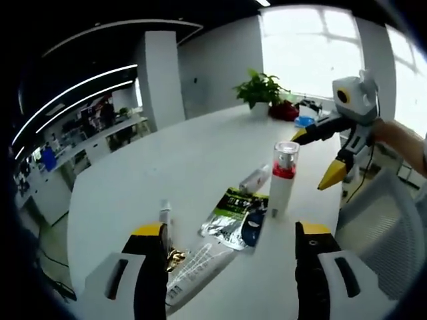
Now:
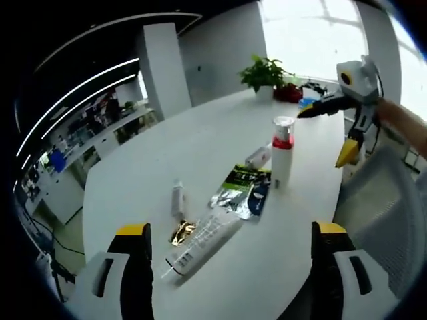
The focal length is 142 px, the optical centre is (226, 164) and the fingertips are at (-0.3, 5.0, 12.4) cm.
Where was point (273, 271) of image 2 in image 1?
[269, 303]
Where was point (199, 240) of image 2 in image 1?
[188, 273]
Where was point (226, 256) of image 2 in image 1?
[218, 288]
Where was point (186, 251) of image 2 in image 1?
[175, 283]
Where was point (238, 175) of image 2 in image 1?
[231, 200]
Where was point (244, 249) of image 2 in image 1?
[238, 281]
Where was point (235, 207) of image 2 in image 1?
[228, 236]
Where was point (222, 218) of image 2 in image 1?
[213, 249]
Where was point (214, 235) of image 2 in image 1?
[205, 268]
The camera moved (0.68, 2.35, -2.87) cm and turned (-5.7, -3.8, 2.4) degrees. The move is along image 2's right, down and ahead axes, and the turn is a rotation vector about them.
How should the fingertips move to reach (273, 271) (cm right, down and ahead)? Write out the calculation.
Same point in image 1: (269, 303)
Lens distortion: too large to triangulate
Estimated depth ≈ 17.3 cm
Right of the camera ≈ 7.6 cm
Down from the camera ≈ 17.3 cm
Offset = (right, down, depth) − fingertips = (7.6, 17.3, 17.3) − (-0.3, 5.0, 12.4) = (7.9, 12.3, 4.9) cm
If I closed now, would that point be between the fingertips? no
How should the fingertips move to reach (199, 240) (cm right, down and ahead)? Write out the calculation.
Same point in image 1: (188, 273)
Lens distortion: too large to triangulate
Estimated depth ≈ 21.8 cm
Right of the camera ≈ -4.8 cm
Down from the camera ≈ 13.2 cm
Offset = (right, down, depth) − fingertips = (-4.8, 13.2, 21.8) − (-0.3, 5.0, 12.4) = (-4.5, 8.2, 9.4) cm
If I closed now, would that point be between the fingertips? no
